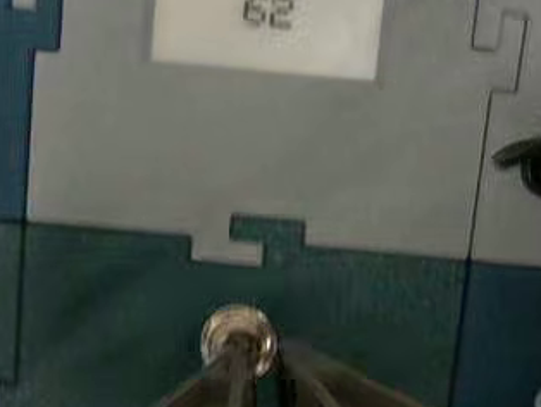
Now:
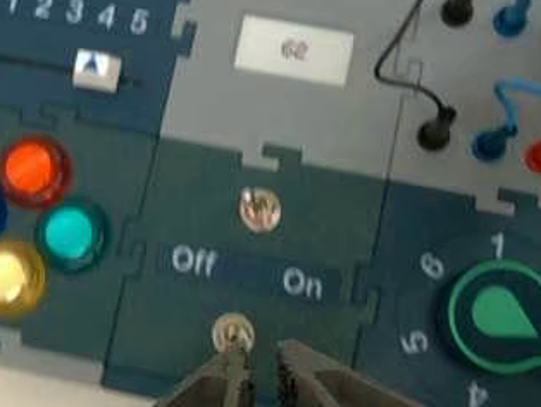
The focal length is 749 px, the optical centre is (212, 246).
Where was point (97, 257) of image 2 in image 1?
out of view
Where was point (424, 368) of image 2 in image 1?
out of view
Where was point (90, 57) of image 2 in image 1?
out of view
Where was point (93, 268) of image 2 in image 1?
out of view
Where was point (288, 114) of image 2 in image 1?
[271, 150]
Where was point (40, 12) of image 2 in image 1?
out of view
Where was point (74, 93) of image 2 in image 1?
out of view
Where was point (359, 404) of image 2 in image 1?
on the gripper
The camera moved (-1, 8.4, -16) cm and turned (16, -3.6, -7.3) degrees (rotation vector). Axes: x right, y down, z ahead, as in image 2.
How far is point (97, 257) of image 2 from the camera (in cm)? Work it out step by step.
Same point in image 1: out of view, so can't triangulate
Estimated depth ≈ 31.7 cm
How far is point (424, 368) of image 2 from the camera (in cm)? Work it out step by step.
Same point in image 1: out of view, so can't triangulate
Estimated depth ≈ 30.0 cm
